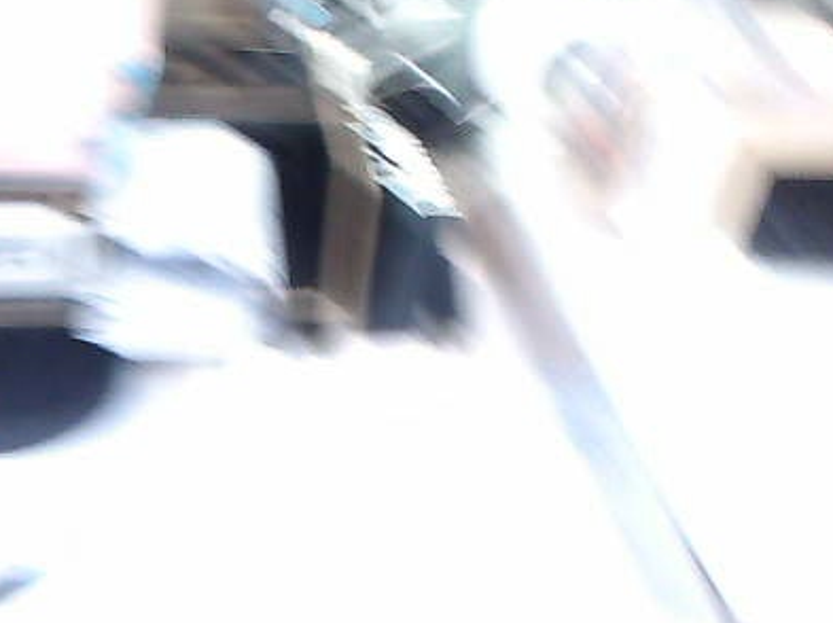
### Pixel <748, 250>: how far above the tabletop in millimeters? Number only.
60

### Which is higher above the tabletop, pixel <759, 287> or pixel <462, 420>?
pixel <759, 287>

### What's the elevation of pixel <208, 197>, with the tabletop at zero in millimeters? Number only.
102

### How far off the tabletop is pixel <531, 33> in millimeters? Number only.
148

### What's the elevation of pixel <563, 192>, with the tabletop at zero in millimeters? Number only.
70

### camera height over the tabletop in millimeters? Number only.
328

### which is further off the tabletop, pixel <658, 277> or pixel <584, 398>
pixel <658, 277>

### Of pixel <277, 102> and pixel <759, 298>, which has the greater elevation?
pixel <277, 102>

